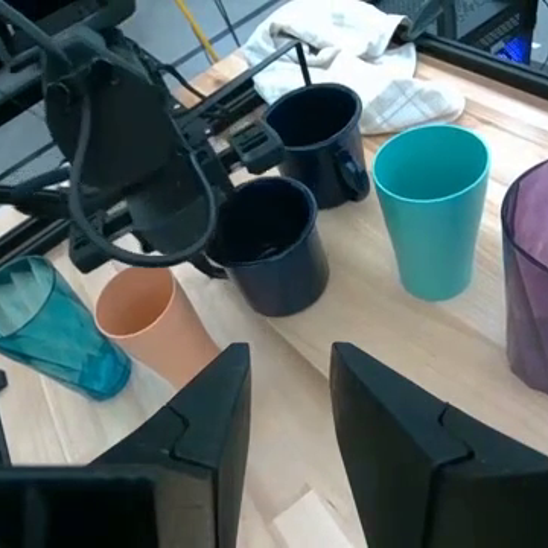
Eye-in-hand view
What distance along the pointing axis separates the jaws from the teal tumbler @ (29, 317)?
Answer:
30.3cm
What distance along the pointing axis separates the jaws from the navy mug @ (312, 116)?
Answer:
43.7cm
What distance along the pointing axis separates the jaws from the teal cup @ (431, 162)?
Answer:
28.6cm
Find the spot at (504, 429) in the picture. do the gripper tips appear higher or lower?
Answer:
higher
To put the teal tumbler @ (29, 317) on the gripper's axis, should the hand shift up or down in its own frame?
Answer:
down
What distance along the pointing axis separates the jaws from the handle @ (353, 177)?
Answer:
37.6cm
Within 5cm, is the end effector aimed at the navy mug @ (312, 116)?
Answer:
no
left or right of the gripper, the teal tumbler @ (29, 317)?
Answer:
left
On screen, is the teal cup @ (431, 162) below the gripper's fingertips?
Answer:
no
